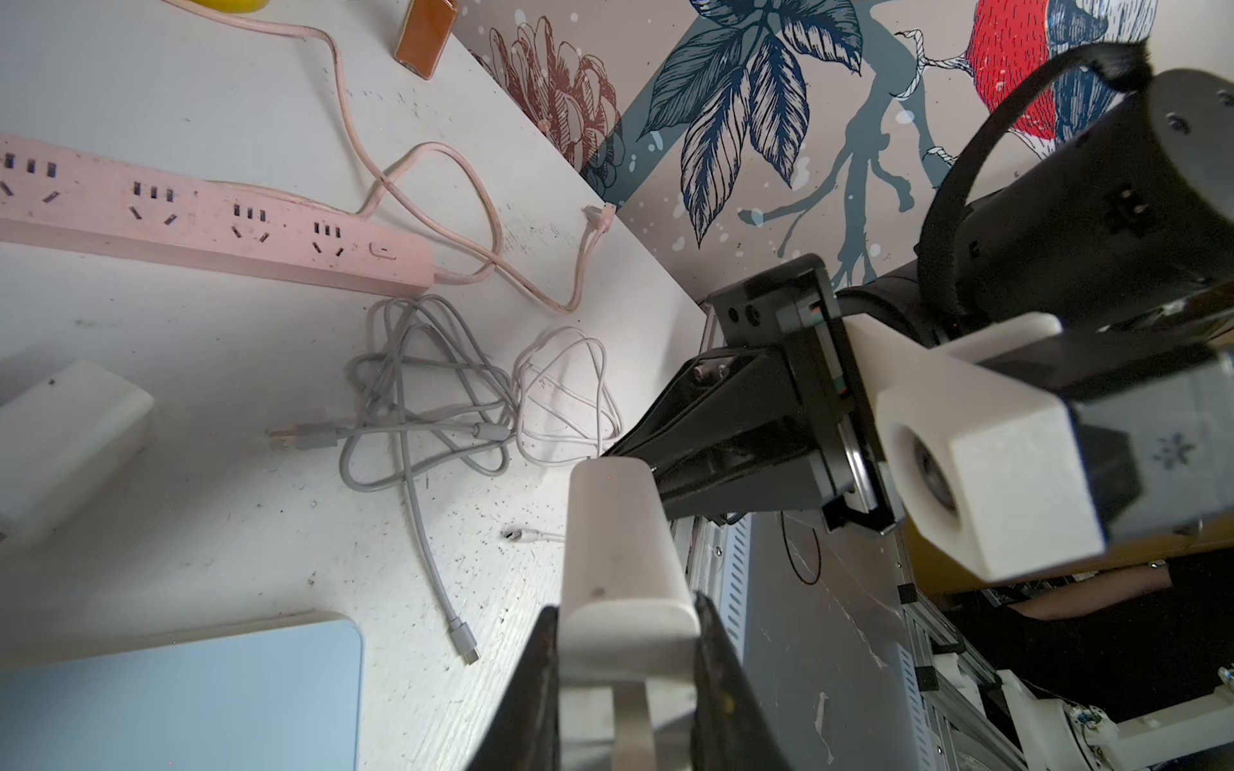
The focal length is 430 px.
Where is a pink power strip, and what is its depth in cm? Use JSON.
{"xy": [297, 247], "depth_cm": 28.8}
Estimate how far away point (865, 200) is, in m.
0.641
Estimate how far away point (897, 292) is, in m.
0.182
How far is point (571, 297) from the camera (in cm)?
50.8
